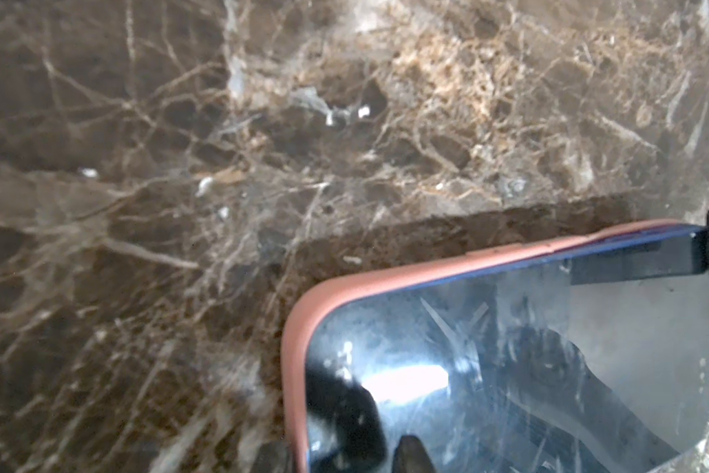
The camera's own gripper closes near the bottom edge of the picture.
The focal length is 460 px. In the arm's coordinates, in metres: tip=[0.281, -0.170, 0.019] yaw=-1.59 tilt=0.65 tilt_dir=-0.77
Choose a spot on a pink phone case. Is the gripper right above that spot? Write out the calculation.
Pink phone case: at (353, 287)
Spot straight below the gripper: (336, 470)
Error right in the image ~ 0.003 m
Error up in the image ~ 0.034 m
Image right, in the arm's axes = (cos(yaw), sin(yaw)) = (cos(-1.59), sin(-1.59)) = (-0.019, -1.000)
Image up, in the arm's axes = (-sin(yaw), cos(yaw)) = (1.000, -0.019)
Move = error right * image right + error up * image up = 0.003 * (-0.019, -1.000) + 0.034 * (1.000, -0.019) = (0.034, -0.004) m
Target = tip + move = (0.281, -0.170) + (0.034, -0.004) = (0.315, -0.174) m
Distance to move = sqrt(0.034**2 + (-0.004)**2) = 0.034 m
Lined up (within 0.02 m)? 0.034 >= 0.02, so no
